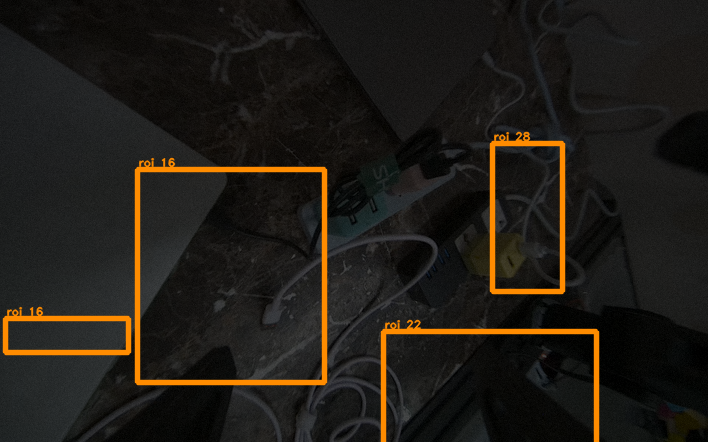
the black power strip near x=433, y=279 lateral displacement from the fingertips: 85mm right
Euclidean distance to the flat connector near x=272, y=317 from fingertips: 139mm
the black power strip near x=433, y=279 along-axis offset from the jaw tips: 138mm
